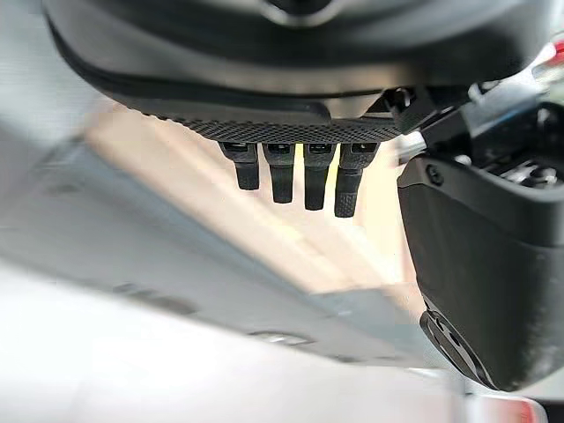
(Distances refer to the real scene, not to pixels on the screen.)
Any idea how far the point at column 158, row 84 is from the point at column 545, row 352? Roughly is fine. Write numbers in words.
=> fourteen centimetres
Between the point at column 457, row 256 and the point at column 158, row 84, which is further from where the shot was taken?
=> the point at column 457, row 256
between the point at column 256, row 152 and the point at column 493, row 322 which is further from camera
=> the point at column 256, row 152
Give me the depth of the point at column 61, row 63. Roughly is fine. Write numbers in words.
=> nineteen centimetres
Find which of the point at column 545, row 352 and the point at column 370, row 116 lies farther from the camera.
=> the point at column 545, row 352
